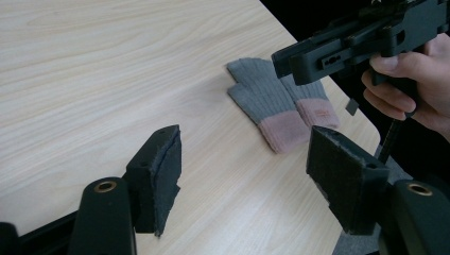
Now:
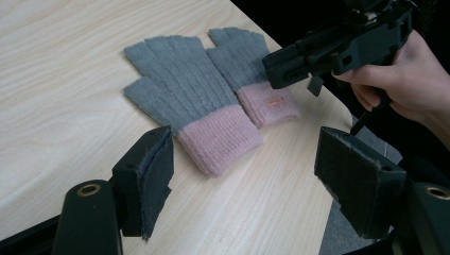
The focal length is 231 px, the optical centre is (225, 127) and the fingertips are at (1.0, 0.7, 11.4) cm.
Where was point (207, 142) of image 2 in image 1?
[278, 131]
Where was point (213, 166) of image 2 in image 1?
[282, 145]
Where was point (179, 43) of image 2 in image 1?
[260, 63]
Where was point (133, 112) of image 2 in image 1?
[231, 104]
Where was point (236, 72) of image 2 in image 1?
[295, 88]
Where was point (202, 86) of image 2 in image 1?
[274, 95]
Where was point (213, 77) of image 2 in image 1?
[281, 89]
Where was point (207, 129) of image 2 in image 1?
[277, 122]
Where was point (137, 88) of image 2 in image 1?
[235, 90]
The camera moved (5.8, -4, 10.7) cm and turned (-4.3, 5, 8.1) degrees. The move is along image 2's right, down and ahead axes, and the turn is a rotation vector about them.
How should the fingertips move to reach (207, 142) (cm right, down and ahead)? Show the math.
In image 1: (278, 131)
Lens distortion: small
Without the rotation = (278, 131) rotated by (4.3, -5, -8.1) degrees = (256, 108)
Shift in x = 256 - 207 = 49 px
Pixels from centre = 256 - 225 = 31 px
Depth = (focal length * move right - pixels from centre * move ahead) / shift = (231 * 5.8 - 31 * 10.7) / 49 = (1339.8 - 331.7) / 49 = 1008.1 / 49 = 20.6 cm
Right of the camera = (x - centre x) * depth / focal length = (207 - 225) * 20.6 / 231 = -1.6 cm
Down from the camera = (y - centre y) * depth / focal length = (142 - 127) * 20.6 / 231 = 1.3 cm
From the fingertips = (right, down, depth) - fingertips = (-1.6, 1.3, 20.6) - (1.0, 0.7, 11.4) = (-2.6, 0.6, 9.2) cm
Between the fingers? no
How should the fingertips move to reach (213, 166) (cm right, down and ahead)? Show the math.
In image 1: (282, 145)
Lens distortion: small
Without the rotation = (282, 145) rotated by (4.3, -5, -8.1) degrees = (262, 121)
Shift in x = 262 - 213 = 49 px
Pixels from centre = 262 - 225 = 37 px
Depth = (focal length * move right - pixels from centre * move ahead) / shift = (231 * 5.8 - 37 * 10.7) / 49 = (1339.8 - 395.9) / 49 = 943.9 / 49 = 19.3 cm
Right of the camera = (x - centre x) * depth / focal length = (213 - 225) * 19.3 / 231 = -1.0 cm
Down from the camera = (y - centre y) * depth / focal length = (166 - 127) * 19.3 / 231 = 3.3 cm
From the fingertips = (right, down, depth) - fingertips = (-1.0, 3.3, 19.3) - (1.0, 0.7, 11.4) = (-2.0, 2.6, 7.9) cm
Between the fingers? no
